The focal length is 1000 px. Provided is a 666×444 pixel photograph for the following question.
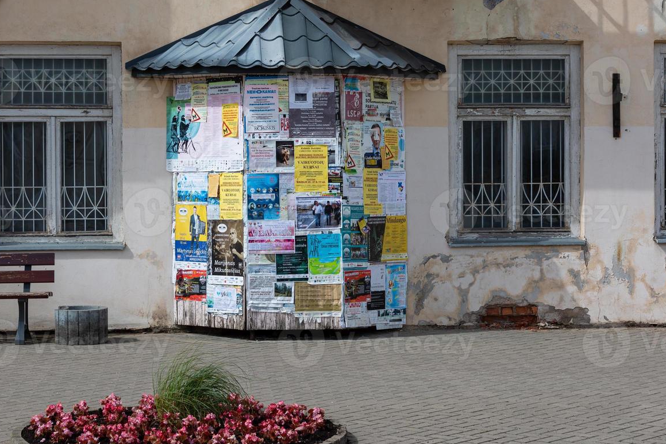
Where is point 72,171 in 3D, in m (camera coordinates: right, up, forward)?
(-3.05, 0.59, 11.76)

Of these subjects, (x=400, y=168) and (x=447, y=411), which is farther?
(x=400, y=168)

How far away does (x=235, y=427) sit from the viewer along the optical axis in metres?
5.98

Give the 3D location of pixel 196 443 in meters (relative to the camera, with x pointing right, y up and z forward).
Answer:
(-0.80, -1.29, 5.86)

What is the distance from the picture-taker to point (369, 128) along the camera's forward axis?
1127 cm

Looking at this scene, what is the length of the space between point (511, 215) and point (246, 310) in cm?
342

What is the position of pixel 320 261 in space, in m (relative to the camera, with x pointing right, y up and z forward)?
(-0.14, -0.43, 11.01)

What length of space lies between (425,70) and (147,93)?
10.5 feet

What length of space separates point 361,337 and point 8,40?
5227mm

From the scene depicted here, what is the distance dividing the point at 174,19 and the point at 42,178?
2.41m

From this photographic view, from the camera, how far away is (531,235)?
12.0 metres

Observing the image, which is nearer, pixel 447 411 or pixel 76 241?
pixel 447 411

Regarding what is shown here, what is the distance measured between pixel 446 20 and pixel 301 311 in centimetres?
383

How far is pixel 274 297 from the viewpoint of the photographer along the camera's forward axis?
11007 mm

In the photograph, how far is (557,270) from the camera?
468 inches

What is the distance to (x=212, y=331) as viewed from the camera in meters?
11.6

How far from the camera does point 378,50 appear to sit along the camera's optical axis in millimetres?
11231

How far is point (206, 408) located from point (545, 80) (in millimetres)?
7350

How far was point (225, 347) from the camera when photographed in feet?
34.8

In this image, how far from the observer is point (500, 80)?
12062 mm
